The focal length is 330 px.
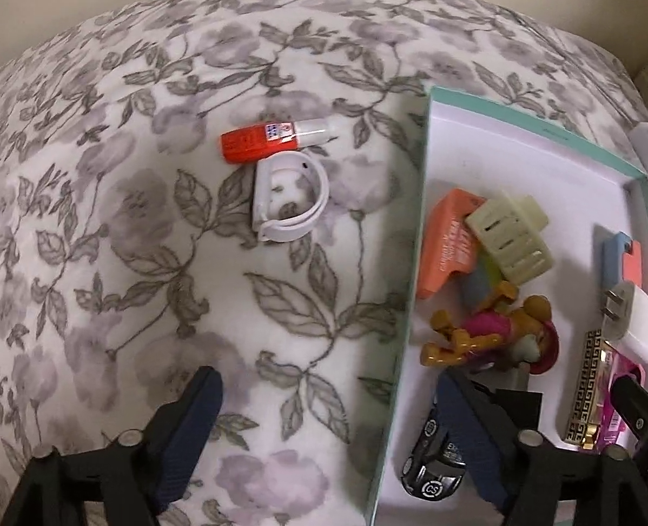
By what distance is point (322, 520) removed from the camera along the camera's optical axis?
0.499ft

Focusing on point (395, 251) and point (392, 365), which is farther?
point (395, 251)

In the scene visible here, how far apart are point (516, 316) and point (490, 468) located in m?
0.11

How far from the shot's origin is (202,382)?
0.10 meters

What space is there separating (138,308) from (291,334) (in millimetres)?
105

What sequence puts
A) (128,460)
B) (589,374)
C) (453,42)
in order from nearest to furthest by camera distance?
(128,460), (589,374), (453,42)

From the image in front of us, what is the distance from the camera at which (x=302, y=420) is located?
0.17 m

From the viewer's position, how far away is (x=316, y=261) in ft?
0.66

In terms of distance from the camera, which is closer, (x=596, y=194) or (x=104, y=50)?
(x=596, y=194)

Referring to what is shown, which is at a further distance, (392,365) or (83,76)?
(83,76)

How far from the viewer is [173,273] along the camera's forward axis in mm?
201

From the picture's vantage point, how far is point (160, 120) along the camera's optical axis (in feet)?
0.80

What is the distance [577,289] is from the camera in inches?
7.40

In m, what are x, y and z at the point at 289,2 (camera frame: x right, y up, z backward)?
(-0.041, 0.302, -0.295)

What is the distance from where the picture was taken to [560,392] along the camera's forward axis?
16.7 cm

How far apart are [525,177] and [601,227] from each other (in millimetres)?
84

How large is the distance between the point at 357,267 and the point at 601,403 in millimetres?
189

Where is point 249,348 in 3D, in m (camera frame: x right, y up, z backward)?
(-0.044, -0.050, -0.186)

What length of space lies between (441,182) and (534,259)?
87 millimetres

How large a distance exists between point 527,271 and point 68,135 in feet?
1.33

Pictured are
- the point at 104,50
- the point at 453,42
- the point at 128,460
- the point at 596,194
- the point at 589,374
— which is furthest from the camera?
the point at 104,50

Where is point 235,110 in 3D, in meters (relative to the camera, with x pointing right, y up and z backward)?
(-0.071, 0.124, -0.241)

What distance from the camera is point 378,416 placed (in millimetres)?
172
